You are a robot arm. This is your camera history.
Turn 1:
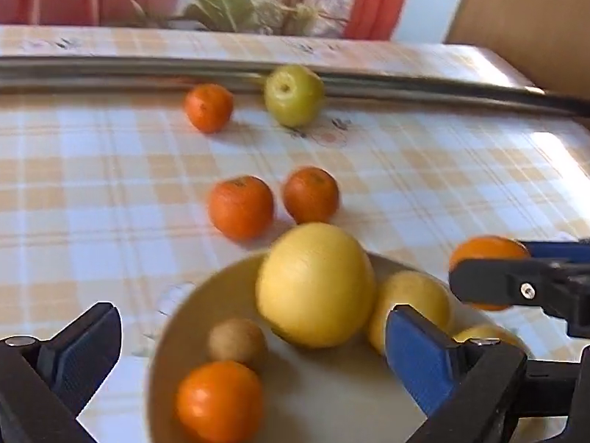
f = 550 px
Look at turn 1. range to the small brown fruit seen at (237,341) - 23.3cm
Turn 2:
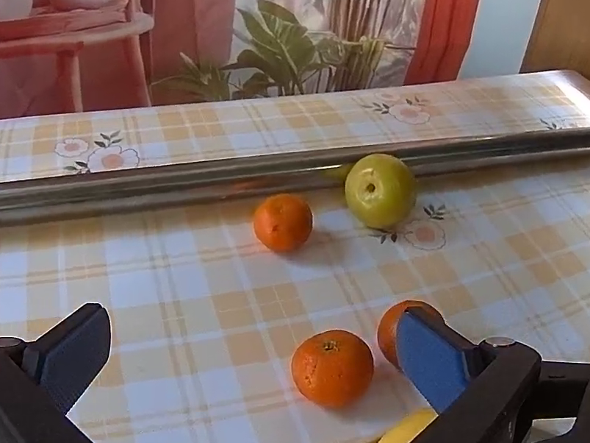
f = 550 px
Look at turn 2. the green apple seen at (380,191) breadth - 4.9cm
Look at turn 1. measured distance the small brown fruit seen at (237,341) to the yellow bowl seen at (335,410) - 6.0cm
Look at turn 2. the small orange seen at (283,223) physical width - 3.7cm
